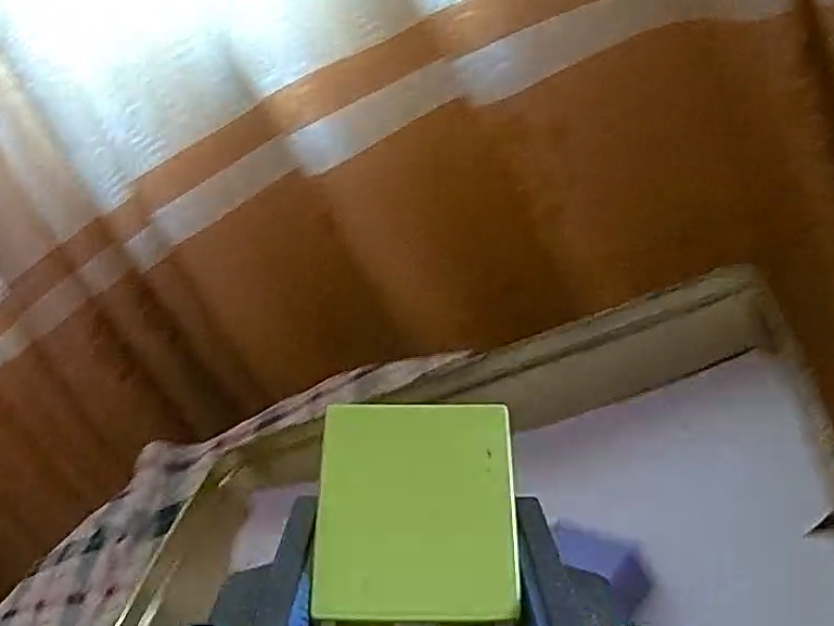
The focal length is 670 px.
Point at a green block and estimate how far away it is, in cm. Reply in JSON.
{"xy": [418, 529], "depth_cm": 10.0}
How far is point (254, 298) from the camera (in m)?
0.560
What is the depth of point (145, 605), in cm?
28.1
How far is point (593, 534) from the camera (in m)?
0.208
